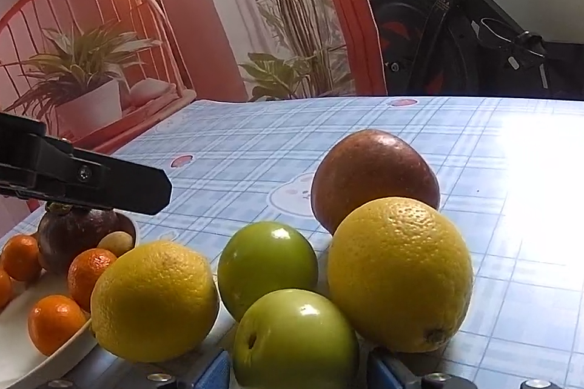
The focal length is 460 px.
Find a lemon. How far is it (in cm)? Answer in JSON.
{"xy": [399, 265], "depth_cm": 15.3}
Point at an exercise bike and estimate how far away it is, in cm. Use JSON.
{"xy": [447, 38], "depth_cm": 102.1}
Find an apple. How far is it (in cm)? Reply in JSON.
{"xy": [295, 347], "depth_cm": 12.7}
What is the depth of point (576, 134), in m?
0.281
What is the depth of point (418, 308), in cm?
15.1
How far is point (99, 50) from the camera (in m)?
0.827
